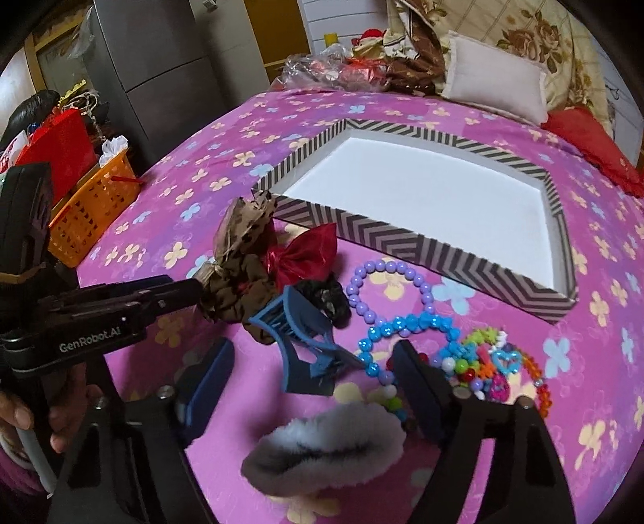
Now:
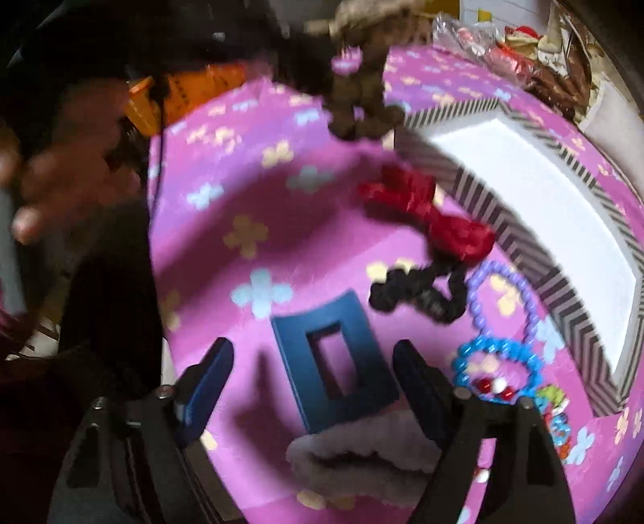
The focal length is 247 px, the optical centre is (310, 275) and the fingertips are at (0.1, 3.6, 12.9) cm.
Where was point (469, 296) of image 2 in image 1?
[351, 302]
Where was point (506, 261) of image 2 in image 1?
[379, 256]
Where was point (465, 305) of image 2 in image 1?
[350, 310]
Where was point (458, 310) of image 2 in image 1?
[344, 316]
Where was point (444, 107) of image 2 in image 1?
[295, 153]
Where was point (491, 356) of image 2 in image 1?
[395, 338]
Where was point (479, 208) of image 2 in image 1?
[337, 226]
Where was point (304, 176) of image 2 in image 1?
[198, 265]
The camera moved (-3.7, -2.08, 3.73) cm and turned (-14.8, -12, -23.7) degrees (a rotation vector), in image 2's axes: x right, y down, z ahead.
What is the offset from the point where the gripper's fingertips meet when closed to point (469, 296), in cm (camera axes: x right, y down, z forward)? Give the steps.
In image 1: (351, 302)
Lens distortion: too large to triangulate
Depth ≈ 13.6 cm
Right of the camera ≈ 10.3 cm
Down from the camera ≈ 1.3 cm
From the fingertips = (right, down, depth) - fingertips = (10.3, 1.3, 13.6) - (0.1, 3.6, 12.9) = (10.2, -2.3, 0.7) cm
Between the fingers? no
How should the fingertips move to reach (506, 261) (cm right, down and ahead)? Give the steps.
In image 1: (379, 256)
Lens distortion: too large to triangulate
Depth ≈ 14.5 cm
Right of the camera ≈ 15.0 cm
Down from the camera ≈ -1.1 cm
From the fingertips = (right, down, depth) - fingertips = (15.0, -1.1, 14.5) - (0.1, 3.6, 12.9) = (14.9, -4.7, 1.6) cm
Between the fingers? no
